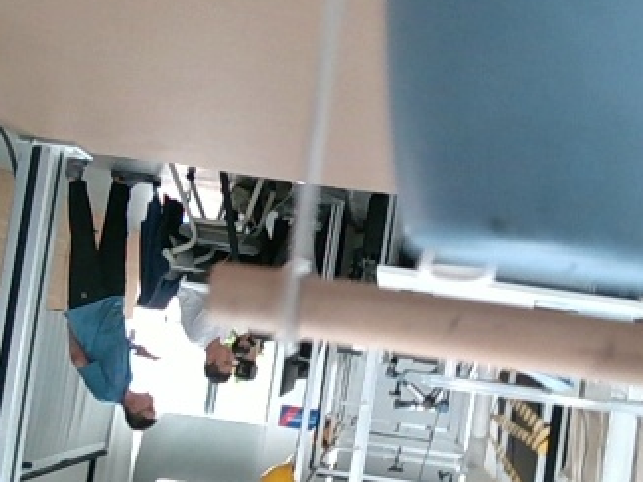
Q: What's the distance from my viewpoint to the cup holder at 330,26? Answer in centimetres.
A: 45.3
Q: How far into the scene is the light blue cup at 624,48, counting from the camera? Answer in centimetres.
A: 15.9
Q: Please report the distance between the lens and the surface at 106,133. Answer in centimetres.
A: 80.1
